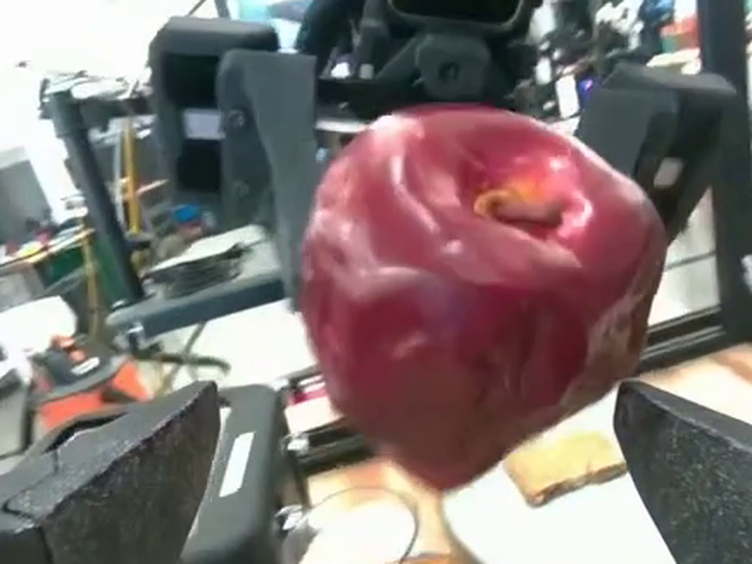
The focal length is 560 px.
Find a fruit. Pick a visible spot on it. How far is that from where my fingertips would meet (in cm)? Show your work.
Where the fingertips would meet: pixel (420, 404), depth: about 11.0 cm
Fruit: pixel (483, 302), depth: about 8.9 cm
Forward = object depth - fingertip depth = 8.9 - 11.0 = -2.1 cm
Right of the fingertips: about 0.8 cm
Down from the fingertips: about -2.0 cm
Straight-line distance = sqrt(forward^2 + right^2 + down^2) = sqrt((-2.1)^2 + 0.8^2 + (-2.0)^2) = 3.0 cm
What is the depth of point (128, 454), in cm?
7.4
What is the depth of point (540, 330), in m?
0.091
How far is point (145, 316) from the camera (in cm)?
104.5
